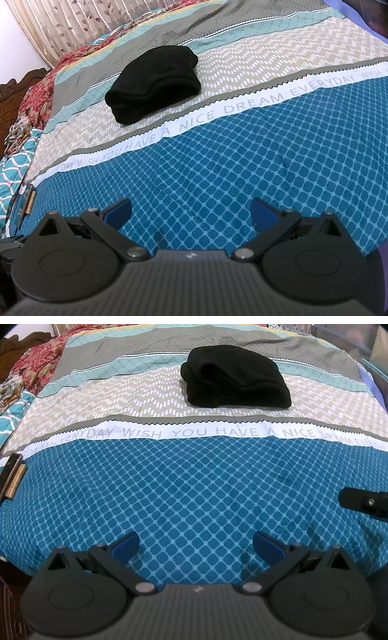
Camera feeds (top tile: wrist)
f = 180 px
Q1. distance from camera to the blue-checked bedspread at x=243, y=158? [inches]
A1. 8.0 inches

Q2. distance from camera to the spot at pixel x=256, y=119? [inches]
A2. 8.9 inches

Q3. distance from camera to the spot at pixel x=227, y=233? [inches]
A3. 6.2 inches

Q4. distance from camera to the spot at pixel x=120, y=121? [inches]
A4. 14.7 inches

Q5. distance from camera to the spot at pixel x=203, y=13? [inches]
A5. 20.5 inches

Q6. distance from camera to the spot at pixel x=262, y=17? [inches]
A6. 16.9 inches

